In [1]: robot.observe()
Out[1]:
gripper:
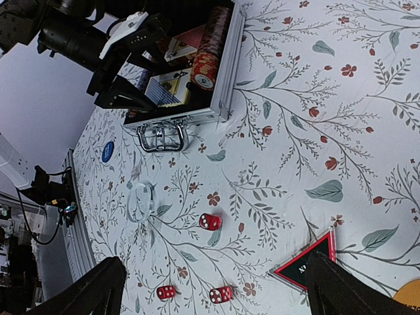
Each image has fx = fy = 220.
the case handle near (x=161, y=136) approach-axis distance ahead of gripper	23cm.
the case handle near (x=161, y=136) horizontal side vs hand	Left.
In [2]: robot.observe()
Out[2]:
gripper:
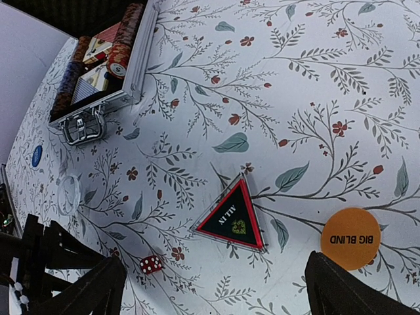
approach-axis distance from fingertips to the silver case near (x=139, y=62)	24cm.
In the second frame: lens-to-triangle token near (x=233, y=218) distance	18cm.
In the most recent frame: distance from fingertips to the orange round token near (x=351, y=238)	11cm.
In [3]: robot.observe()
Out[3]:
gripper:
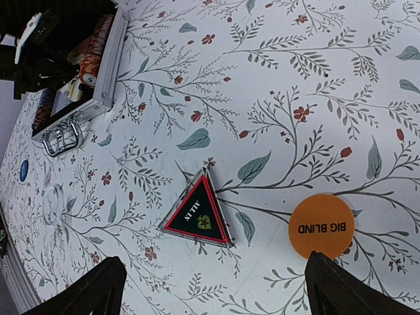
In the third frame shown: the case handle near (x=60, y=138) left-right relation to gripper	Left.
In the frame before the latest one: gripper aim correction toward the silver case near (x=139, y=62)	Left 10cm, up 8cm.
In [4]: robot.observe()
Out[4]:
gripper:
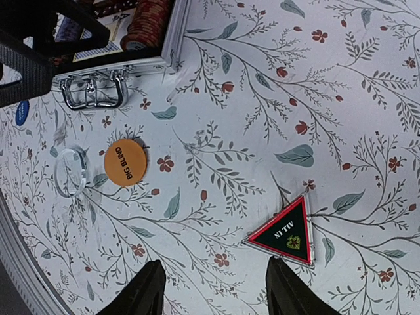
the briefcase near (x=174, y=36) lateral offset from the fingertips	Left 4cm.
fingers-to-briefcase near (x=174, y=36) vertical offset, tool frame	Up 11cm.
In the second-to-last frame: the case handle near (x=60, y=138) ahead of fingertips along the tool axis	21cm.
